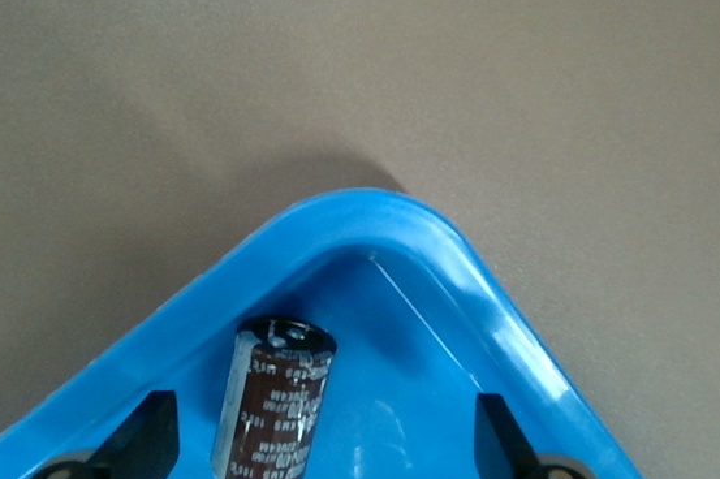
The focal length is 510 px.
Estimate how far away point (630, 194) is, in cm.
16.8
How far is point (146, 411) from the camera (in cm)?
13.6
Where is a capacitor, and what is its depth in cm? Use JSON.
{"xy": [283, 354], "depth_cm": 13.8}
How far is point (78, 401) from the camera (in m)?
0.133
